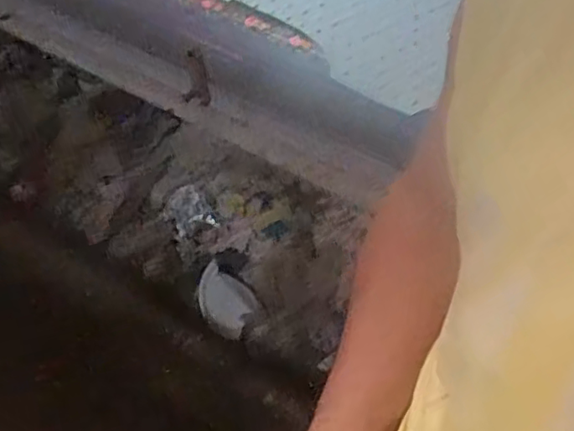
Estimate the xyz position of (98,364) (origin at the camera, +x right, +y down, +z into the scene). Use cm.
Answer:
(-42.0, 33.2, 143.6)

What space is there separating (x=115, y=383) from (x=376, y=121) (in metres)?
0.955

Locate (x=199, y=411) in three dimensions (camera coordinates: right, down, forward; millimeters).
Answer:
(-202, 456, 1484)

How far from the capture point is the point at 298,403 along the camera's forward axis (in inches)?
60.03

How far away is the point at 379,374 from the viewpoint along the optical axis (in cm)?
45.4

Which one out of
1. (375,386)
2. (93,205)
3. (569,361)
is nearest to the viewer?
(569,361)

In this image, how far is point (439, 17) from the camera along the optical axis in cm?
85.9

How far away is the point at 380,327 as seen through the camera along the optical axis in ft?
1.526

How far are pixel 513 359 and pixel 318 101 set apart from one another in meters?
0.580

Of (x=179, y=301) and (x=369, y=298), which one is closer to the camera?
(x=369, y=298)

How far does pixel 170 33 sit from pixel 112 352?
874 millimetres

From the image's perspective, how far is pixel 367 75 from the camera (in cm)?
82.4

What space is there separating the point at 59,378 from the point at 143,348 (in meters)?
0.187

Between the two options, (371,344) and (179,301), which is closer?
(371,344)

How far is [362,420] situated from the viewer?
45.0 centimetres

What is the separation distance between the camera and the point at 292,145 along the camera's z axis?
771 mm

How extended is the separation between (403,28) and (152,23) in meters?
0.345

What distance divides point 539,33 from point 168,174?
5.295 feet

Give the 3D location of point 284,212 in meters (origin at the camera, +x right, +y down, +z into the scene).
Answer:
(-0.006, -0.008, 1.710)

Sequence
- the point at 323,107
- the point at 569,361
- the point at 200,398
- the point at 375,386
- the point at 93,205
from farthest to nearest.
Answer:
the point at 93,205, the point at 200,398, the point at 323,107, the point at 375,386, the point at 569,361

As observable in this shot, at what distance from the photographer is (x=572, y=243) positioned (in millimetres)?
241

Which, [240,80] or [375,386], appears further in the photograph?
[240,80]

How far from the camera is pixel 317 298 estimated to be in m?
1.544
